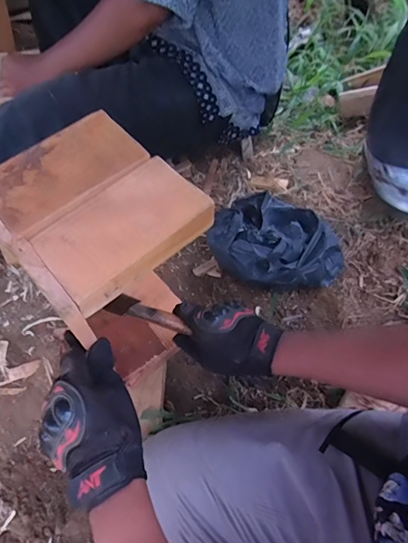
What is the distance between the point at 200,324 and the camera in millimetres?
533

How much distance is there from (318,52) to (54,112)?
3.320ft

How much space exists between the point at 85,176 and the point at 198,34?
0.54 m

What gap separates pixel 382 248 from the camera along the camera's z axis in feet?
2.66

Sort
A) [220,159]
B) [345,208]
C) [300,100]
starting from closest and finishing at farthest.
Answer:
[345,208] < [220,159] < [300,100]

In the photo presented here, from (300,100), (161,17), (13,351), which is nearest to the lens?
(161,17)

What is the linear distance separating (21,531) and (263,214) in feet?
2.41

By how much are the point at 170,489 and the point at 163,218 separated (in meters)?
0.35

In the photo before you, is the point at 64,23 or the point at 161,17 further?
the point at 64,23

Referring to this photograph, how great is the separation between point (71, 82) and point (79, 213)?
1.317 ft

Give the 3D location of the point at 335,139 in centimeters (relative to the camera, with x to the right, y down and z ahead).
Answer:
(34.1, -34.3, 103.6)

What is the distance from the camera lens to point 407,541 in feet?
1.11

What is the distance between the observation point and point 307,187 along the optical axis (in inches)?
37.14

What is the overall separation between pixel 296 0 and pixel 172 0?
4.756ft

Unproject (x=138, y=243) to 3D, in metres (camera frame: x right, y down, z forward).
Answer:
(-0.062, -0.026, 0.375)

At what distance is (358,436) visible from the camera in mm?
494

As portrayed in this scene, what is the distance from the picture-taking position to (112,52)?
2.334ft

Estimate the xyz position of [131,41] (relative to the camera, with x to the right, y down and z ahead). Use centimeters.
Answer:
(-13.0, -40.9, 70.4)

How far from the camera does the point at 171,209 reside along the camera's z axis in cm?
39.2

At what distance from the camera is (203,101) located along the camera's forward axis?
2.637 feet

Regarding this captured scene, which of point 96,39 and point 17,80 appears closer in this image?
point 96,39

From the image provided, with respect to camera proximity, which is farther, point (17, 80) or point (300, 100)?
point (300, 100)

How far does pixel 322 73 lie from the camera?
3.762ft
